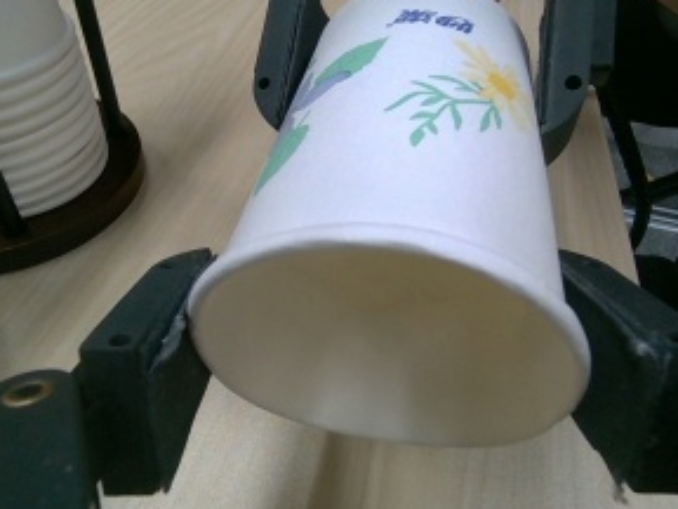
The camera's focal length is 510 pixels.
Q1. Let me know the depth of pixel (342, 295). Give it in millimetres. No need to be exact. Just the number.
A1. 67

Q2. In this photo, does pixel (467, 406) lie less than 40 mm from the point the shot was taken from? Answer yes or no.
A2. No

Q3. What depth would a depth sensor at the camera report for pixel (20, 305), in millimetres? No need to be exact. Just the number.
A3. 166

Q4. Give me the depth of pixel (215, 184). Give it in millimetres. No need to be exact. Just the number.
A4. 218

Q5. For the log: distance between pixel (342, 295) and pixel (601, 220), in millimetres? No need to be exact. Just the number.
A5. 202

Q6. Pixel (175, 401) is it farther from camera than pixel (601, 220)? Answer yes or no.
A6. No

Q7. What is the distance between the camera and pixel (48, 389), in millimetres? No need to be exact. Just the number.
A7. 62

Q8. Tell me the distance between pixel (175, 401) and pixel (215, 184). Give it in millimetres. No need to be exact. Just the number.
A8. 154

